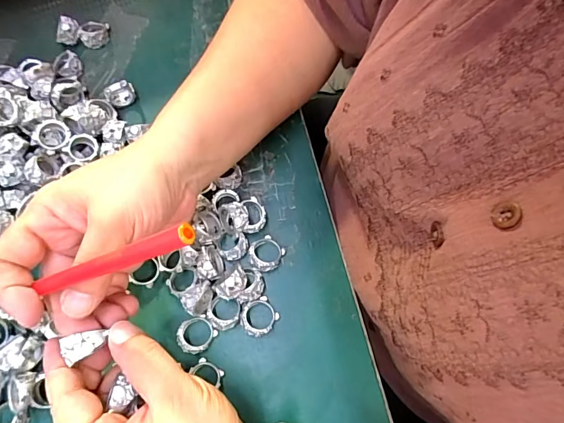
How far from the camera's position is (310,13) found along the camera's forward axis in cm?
29.1

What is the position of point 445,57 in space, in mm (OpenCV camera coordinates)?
(78, -74, 195)

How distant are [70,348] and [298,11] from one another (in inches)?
10.12

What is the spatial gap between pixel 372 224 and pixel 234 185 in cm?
11.3

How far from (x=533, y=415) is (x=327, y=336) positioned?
0.14 m

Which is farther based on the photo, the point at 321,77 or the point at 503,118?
the point at 321,77

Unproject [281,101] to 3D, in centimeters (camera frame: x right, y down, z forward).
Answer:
(-0.1, -8.1, 30.0)

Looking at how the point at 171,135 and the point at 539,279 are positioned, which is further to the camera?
the point at 171,135

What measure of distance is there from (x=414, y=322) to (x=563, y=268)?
7.7 cm

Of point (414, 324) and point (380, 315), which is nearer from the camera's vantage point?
point (414, 324)

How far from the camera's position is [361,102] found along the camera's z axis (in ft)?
0.77

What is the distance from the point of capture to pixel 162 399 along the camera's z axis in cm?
19.8

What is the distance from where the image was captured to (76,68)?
353mm

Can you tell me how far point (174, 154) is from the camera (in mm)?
238

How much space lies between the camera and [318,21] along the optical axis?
29.4 cm

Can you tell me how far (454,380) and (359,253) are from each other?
11.2 cm

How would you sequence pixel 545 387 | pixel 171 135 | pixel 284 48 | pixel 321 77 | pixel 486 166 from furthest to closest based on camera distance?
pixel 321 77
pixel 284 48
pixel 171 135
pixel 486 166
pixel 545 387

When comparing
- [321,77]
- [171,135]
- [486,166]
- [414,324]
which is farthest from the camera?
[321,77]

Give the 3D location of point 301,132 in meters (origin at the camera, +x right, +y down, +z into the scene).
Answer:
(0.016, -0.066, 0.340)

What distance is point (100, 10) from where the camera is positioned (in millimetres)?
382

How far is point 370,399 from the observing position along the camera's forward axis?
0.902ft

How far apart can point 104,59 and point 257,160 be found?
17.2 centimetres

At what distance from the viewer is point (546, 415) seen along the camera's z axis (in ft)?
0.54
